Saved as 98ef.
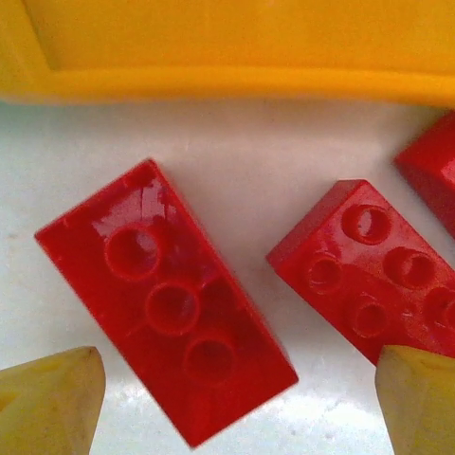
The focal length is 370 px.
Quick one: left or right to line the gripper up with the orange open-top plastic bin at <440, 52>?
Right.
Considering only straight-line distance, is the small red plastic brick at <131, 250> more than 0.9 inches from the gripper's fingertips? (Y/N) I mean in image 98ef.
Y.
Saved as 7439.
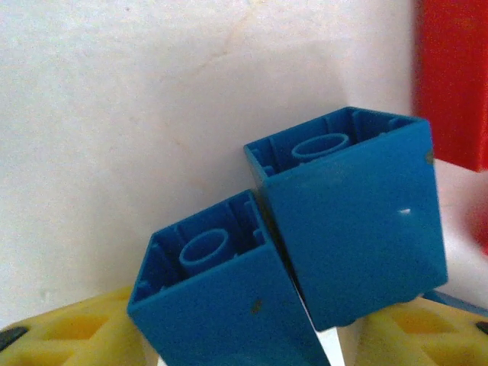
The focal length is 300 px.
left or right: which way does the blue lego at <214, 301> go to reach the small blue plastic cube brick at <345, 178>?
Right.
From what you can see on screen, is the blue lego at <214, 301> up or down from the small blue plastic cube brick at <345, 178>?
Down.
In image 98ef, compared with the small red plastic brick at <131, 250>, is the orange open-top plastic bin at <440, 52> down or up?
Up.
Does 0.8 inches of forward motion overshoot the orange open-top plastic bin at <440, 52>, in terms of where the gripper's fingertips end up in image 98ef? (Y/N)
Y.
